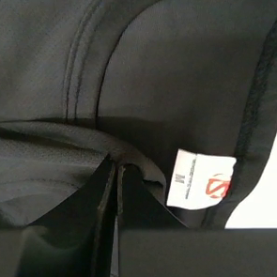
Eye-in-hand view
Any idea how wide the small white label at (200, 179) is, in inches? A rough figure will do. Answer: Approximately 1 in.
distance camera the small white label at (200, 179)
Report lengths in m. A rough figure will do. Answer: The camera is 0.16 m from the small white label at (200, 179).
